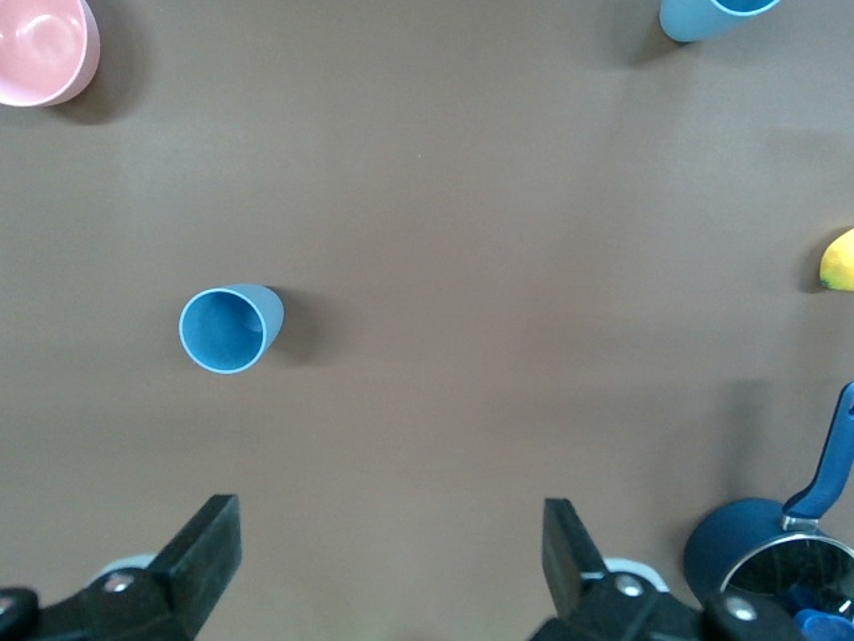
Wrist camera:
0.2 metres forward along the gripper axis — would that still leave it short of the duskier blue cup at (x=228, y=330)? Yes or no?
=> Yes
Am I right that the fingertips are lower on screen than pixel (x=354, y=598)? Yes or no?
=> No
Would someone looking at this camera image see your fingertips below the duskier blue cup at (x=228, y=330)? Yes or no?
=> Yes
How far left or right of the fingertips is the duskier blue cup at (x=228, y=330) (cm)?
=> Left 19.3 centimetres
